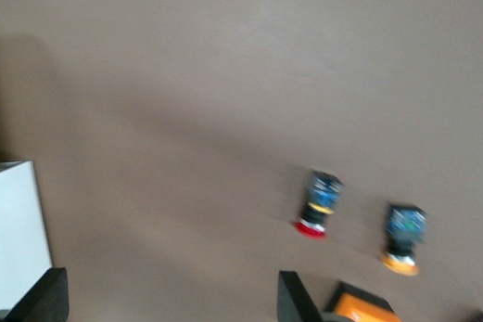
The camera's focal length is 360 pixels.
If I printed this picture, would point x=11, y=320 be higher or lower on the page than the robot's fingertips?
Lower.
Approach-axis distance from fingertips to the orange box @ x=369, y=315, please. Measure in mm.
245 millimetres.
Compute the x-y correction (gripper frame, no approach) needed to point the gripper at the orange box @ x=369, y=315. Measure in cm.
Right by 21.8 centimetres, then down by 17.1 centimetres.
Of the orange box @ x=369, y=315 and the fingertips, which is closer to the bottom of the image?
The orange box @ x=369, y=315.
